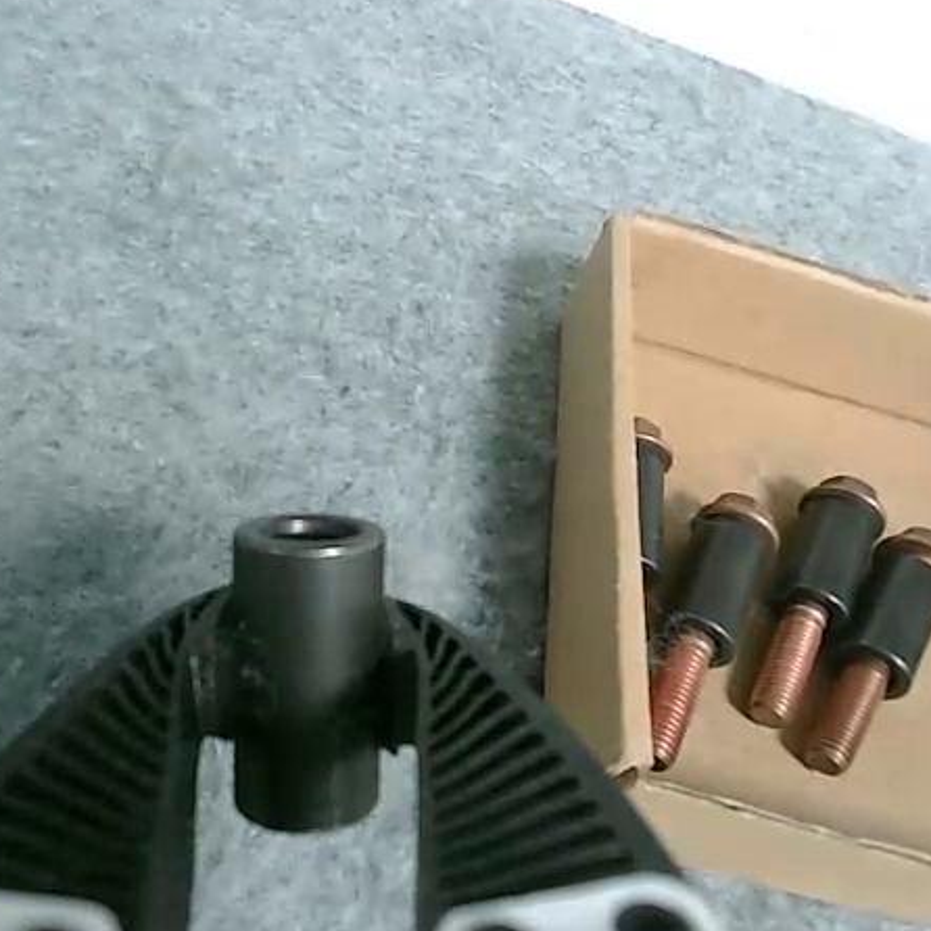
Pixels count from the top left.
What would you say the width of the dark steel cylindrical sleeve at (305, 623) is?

17 mm

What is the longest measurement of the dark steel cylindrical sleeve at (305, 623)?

38 mm

